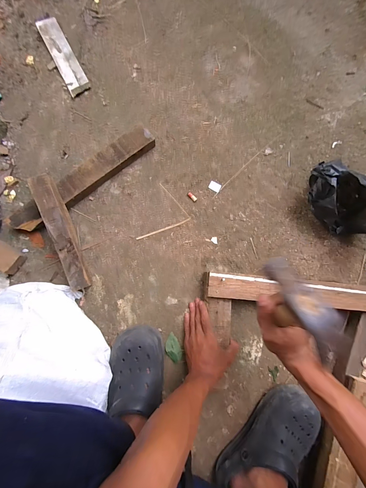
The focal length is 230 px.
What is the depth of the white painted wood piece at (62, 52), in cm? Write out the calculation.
Edge pixels: (44, 19), (82, 93)
True span ≈ 22.3 cm
Span in the image = sqrt((82 - 44)^2 + (93 - 19)^2) = 83 px
Depth = focal length * true span / span in the image = 230 * 22.3 / 83 = 61.8 cm
